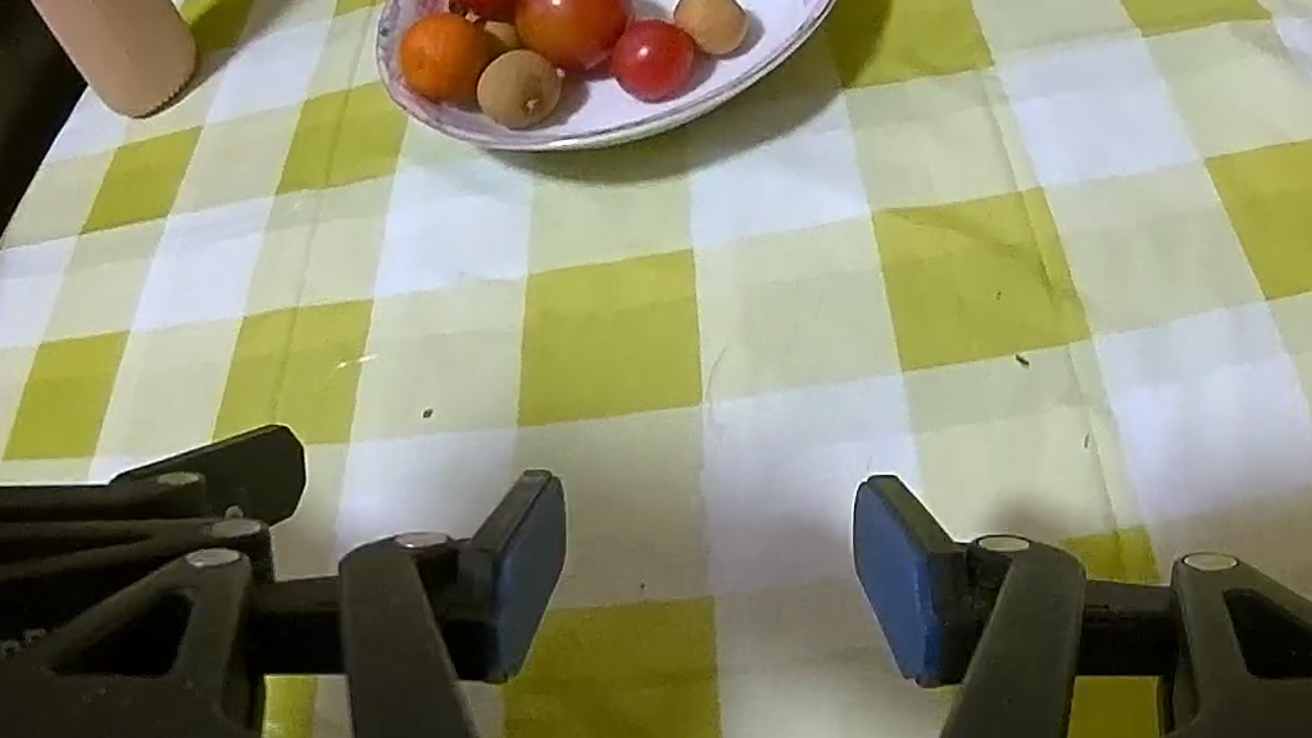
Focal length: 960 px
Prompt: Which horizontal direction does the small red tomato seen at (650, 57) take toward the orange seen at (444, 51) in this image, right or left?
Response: Left

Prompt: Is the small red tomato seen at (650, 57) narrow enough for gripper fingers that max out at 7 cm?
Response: Yes

